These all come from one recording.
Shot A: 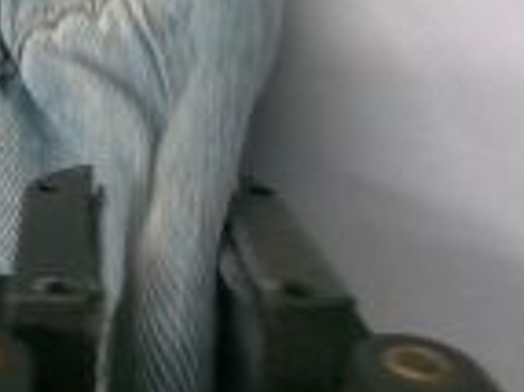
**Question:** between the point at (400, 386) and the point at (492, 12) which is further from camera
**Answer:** The point at (492, 12).

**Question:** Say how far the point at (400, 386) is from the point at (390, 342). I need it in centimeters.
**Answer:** About 0.7 centimeters.

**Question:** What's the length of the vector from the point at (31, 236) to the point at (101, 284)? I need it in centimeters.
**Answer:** About 1.3 centimeters.

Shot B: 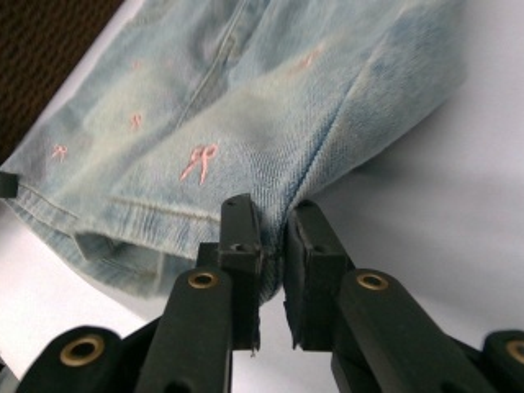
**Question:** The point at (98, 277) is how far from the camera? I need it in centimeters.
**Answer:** About 21.7 centimeters.

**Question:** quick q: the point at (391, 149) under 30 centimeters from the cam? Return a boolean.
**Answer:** True

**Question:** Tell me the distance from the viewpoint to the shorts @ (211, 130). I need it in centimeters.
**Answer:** About 17.7 centimeters.

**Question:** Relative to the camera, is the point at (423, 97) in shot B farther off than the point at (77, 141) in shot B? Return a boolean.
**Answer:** False

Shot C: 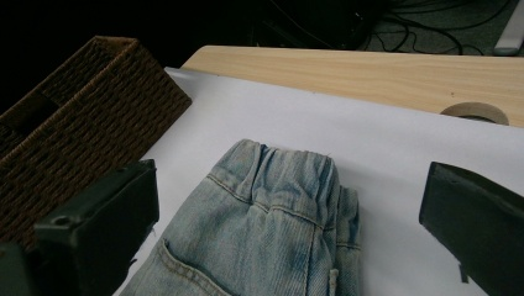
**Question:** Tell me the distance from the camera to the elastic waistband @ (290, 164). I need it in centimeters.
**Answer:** About 17.7 centimeters.

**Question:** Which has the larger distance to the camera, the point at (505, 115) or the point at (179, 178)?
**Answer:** The point at (179, 178).

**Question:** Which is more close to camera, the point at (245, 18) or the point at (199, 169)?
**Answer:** The point at (199, 169).

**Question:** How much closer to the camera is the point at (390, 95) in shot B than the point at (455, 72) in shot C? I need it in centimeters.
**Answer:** 13.0 centimeters.

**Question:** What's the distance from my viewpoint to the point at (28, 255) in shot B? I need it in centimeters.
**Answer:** About 29.0 centimeters.

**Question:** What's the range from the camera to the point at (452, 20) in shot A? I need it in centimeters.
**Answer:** About 14.3 centimeters.

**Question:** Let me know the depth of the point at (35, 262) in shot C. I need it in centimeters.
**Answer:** About 5.4 centimeters.

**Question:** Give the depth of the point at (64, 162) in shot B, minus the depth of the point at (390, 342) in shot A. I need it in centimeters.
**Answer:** 23.8 centimeters.

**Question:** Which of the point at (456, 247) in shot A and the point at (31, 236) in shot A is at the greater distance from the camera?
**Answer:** The point at (456, 247) in shot A.

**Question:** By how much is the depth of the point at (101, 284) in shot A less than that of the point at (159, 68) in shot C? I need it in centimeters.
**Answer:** 30.7 centimeters.

